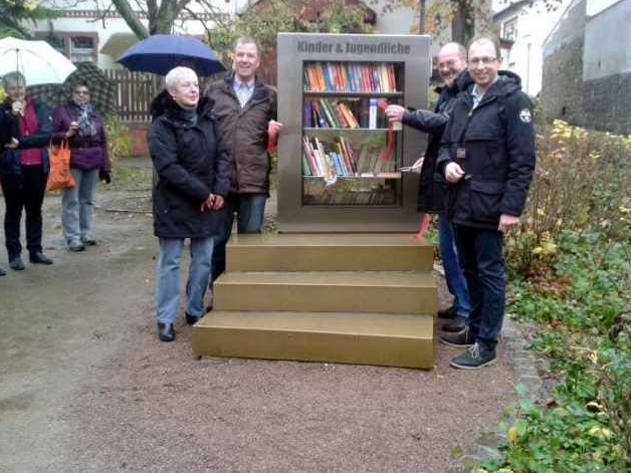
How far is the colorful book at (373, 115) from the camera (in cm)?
579.7
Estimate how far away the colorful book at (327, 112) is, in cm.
577.7
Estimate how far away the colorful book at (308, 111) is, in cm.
573.0
